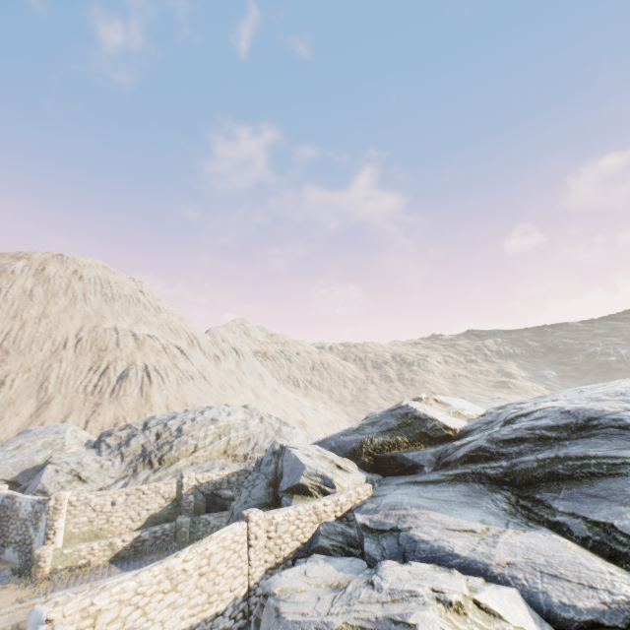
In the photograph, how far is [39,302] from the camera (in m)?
66.1

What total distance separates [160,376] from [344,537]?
5281cm

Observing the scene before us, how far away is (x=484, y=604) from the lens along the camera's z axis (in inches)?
246

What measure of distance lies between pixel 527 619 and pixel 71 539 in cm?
1941

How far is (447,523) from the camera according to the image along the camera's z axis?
1017cm

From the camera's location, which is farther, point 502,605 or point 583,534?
point 583,534

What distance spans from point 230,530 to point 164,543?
28.9 ft

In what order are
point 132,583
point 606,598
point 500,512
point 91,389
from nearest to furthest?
point 606,598 → point 132,583 → point 500,512 → point 91,389

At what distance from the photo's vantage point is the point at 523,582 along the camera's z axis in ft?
23.1

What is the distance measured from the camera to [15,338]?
55375 mm

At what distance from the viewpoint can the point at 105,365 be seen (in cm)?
5525

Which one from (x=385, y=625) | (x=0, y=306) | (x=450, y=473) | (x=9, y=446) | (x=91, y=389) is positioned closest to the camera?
(x=385, y=625)

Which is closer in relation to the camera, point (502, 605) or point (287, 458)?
point (502, 605)

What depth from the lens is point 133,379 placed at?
5266 centimetres

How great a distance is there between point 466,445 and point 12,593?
67.9 feet

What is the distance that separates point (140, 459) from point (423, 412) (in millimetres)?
20397

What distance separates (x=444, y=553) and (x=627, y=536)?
14.0 feet

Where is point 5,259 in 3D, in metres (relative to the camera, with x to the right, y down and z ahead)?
(-76.29, -13.71, 77.62)

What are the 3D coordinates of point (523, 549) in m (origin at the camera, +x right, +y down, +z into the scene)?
(5.36, 6.04, 8.11)

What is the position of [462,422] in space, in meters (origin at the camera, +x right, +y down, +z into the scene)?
(9.13, 6.69, 19.55)

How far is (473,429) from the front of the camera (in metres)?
17.5

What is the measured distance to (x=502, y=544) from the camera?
854cm

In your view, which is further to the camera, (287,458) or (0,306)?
(0,306)
